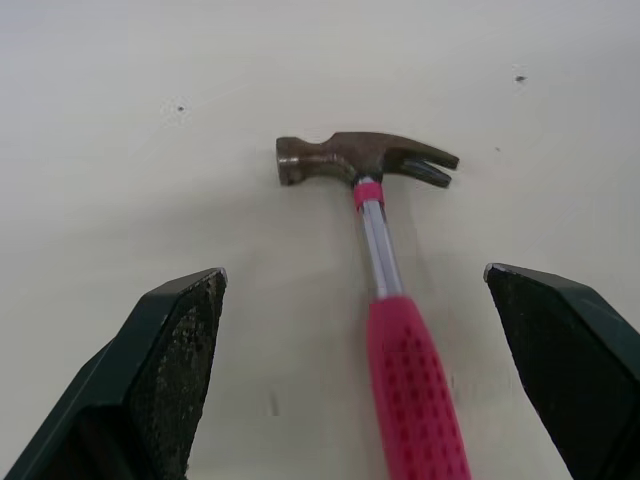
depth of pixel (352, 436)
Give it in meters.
0.107
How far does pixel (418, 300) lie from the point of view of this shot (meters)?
0.124
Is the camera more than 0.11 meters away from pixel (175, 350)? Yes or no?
No
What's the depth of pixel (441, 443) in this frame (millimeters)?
96
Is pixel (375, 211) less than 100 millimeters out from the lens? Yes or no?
No
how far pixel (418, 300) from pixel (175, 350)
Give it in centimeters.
7.9
